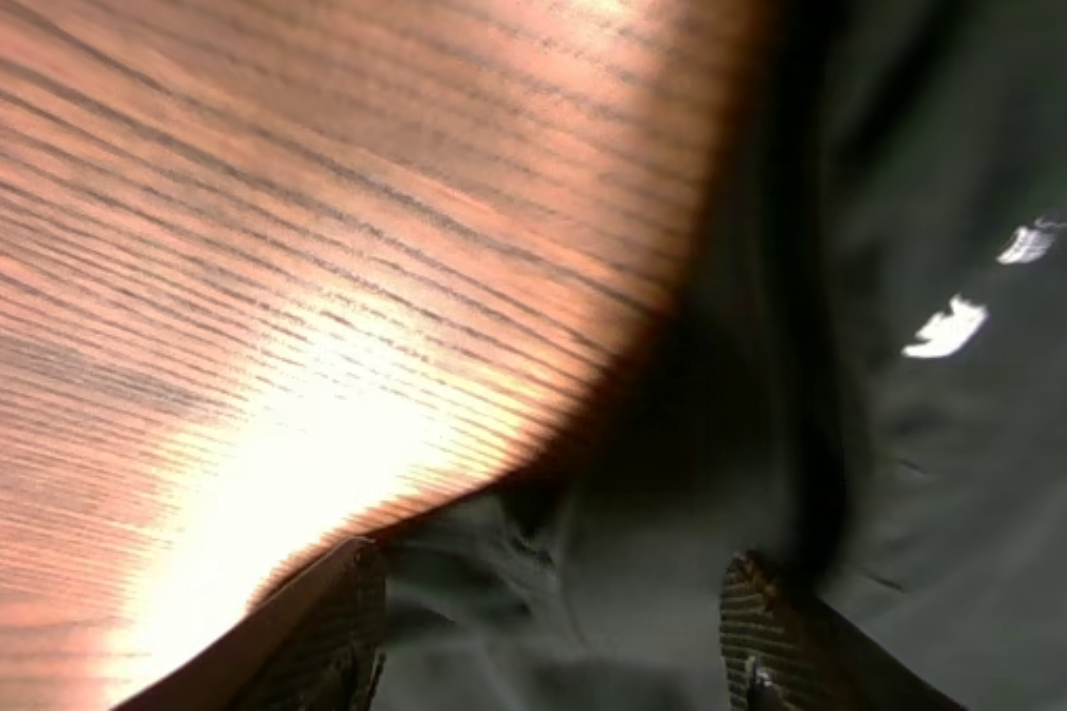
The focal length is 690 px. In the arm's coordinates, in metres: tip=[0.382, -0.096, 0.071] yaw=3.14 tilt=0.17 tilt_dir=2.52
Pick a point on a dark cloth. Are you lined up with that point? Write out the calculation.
Dark cloth: at (992, 110)
Spot straight below the gripper: (509, 306)
Error right in the image: about 0.099 m
Error up in the image: about 0.045 m
Image right, in the arm's axes = (cos(yaw), sin(yaw)) = (cos(3.14), sin(3.14)) = (-1.000, 0.002)
Image up, in the arm's axes = (-sin(yaw), cos(yaw)) = (-0.002, -1.000)
Move = error right * image right + error up * image up = 0.099 * (-1.000, 0.002) + 0.045 * (-0.002, -1.000) = (-0.099, -0.045) m
New position = tip + move = (0.382, -0.096) + (-0.099, -0.045) = (0.283, -0.141) m
Distance to move = sqrt((-0.099)^2 + (-0.045)^2) = 0.109 m
Lined up (within 0.02 m)? 0.109 >= 0.02, so no
